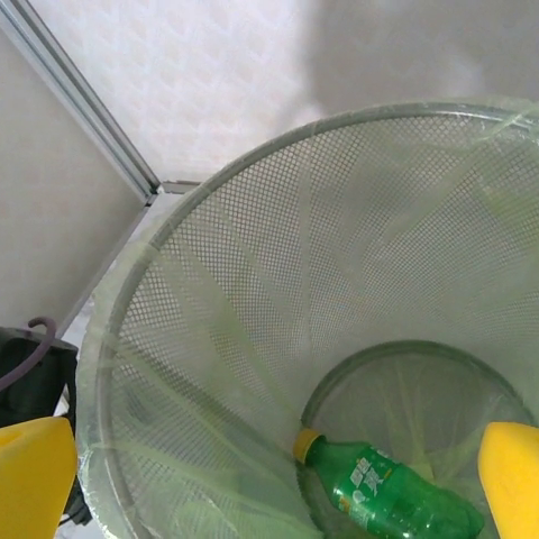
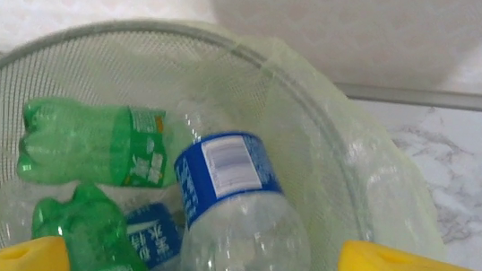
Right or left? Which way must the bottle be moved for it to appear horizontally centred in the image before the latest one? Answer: left
